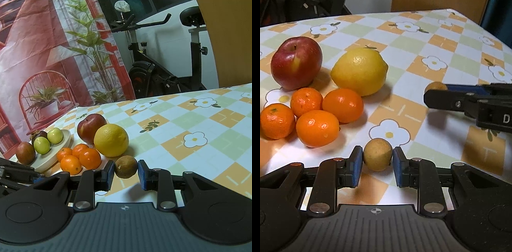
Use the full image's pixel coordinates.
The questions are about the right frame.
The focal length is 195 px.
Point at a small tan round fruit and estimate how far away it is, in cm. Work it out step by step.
Position in the image: (377, 154)
Edge pixels: (375, 171), (380, 137)
Size in pixels = √((380 − 375)² + (171 − 137)²) = 34 px
True size ≈ 2.8 cm
Distance from the camera = focal length × true size ÷ size in pixels = 195 × 2.8 ÷ 34 = 16.1 cm
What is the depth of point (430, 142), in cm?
20.0
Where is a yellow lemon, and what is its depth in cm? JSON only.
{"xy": [359, 71], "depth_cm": 20.4}
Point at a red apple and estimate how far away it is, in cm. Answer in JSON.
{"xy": [296, 63], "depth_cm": 20.2}
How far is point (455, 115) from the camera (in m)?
0.23
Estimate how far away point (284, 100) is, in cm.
22.7
